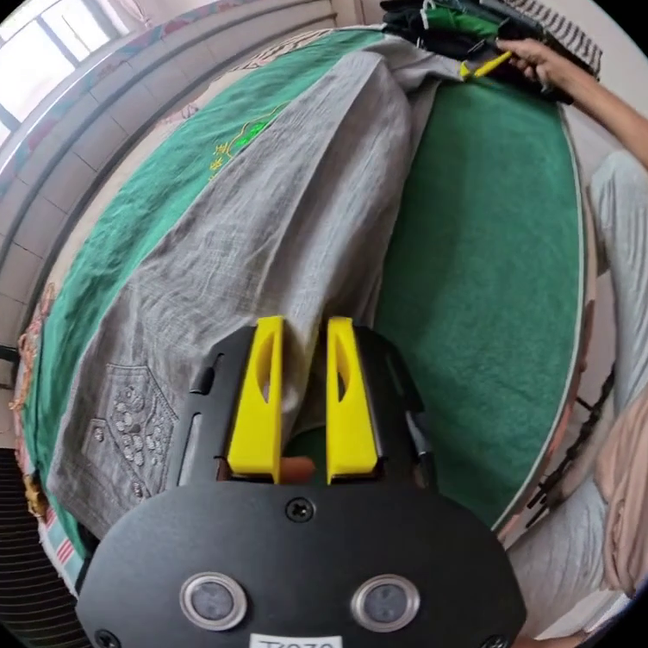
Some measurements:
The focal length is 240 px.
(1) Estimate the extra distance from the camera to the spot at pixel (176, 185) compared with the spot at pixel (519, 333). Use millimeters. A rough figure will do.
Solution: roughly 170 mm
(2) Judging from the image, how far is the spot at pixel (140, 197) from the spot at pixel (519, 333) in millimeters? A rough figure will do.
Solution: roughly 685 mm
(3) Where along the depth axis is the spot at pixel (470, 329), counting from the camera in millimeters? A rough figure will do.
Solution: roughly 218 mm
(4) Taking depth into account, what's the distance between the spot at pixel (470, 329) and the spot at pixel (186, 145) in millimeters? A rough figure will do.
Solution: roughly 638 mm
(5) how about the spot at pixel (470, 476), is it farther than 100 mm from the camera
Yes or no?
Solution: yes
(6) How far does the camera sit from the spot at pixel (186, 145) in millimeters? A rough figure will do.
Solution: roughly 401 mm
